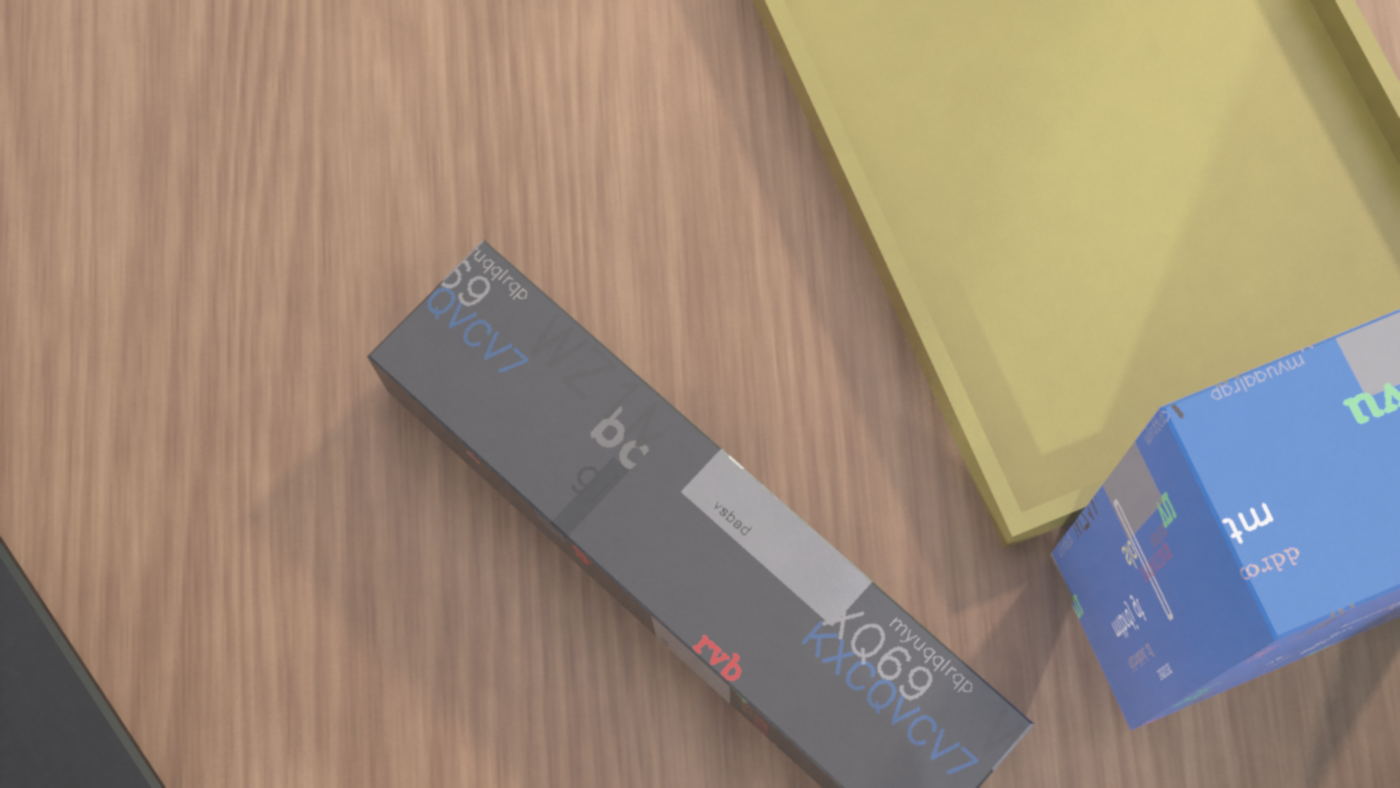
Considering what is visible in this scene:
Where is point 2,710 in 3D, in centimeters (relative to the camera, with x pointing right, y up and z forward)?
(-19.8, -9.0, 58.4)

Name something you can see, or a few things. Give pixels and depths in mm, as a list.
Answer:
- box (690, 539): 565 mm

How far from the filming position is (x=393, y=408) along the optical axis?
24.27 inches

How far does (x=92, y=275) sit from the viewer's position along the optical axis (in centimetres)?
63.0

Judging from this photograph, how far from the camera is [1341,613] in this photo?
0.433m

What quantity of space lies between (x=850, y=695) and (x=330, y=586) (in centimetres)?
15.8

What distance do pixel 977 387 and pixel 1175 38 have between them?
13.1 cm

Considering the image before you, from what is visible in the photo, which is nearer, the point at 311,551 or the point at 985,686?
the point at 985,686

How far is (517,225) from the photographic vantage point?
632 millimetres

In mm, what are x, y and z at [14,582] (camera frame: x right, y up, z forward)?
(-198, -54, 594)

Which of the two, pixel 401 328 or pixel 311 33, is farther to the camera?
pixel 311 33

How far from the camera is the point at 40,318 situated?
62.6cm

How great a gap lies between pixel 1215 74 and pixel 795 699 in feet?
0.791

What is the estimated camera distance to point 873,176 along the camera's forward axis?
0.631 metres

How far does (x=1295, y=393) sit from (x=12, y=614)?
1.194ft

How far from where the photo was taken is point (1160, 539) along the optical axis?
48.2 cm

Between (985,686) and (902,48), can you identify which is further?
(902,48)

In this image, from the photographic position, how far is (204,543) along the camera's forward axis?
0.606 metres
